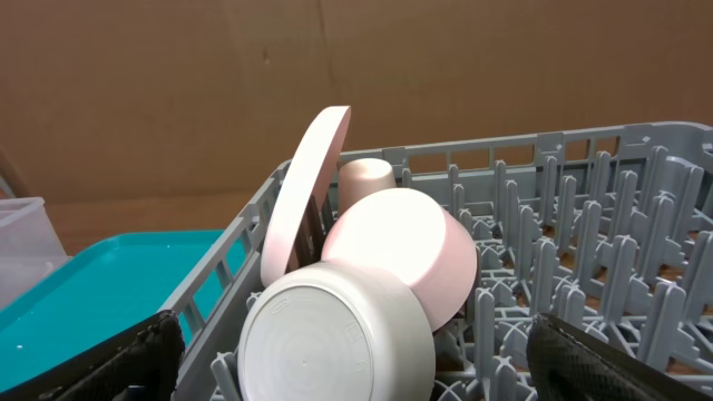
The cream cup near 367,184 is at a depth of 355 millimetres.
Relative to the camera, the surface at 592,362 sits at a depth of 70 millimetres.
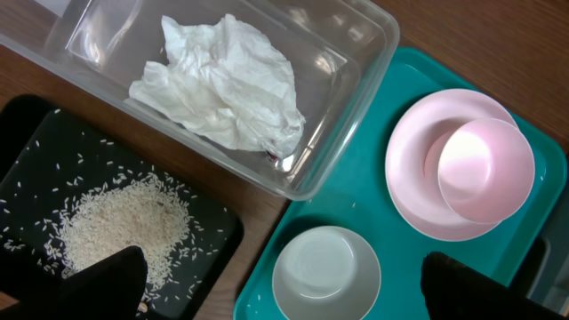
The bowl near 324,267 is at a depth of 356 millimetres.
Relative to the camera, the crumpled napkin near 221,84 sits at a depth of 286 millimetres.
